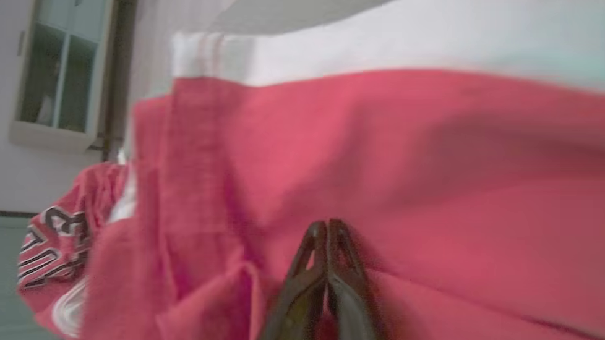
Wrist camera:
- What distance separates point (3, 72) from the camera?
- 5.9ft
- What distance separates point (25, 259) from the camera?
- 1.1ft
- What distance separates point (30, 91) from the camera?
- 5.5ft
